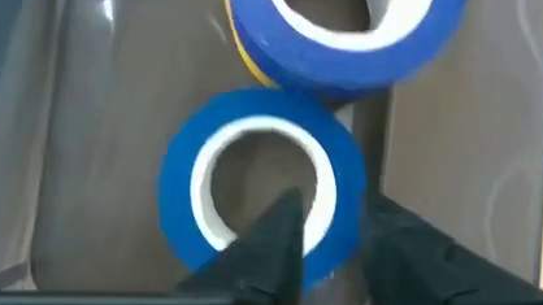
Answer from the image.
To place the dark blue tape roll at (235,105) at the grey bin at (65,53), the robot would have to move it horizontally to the left in the image.
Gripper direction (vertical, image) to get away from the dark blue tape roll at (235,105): down.
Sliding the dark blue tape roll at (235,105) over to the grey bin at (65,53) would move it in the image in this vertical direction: up.
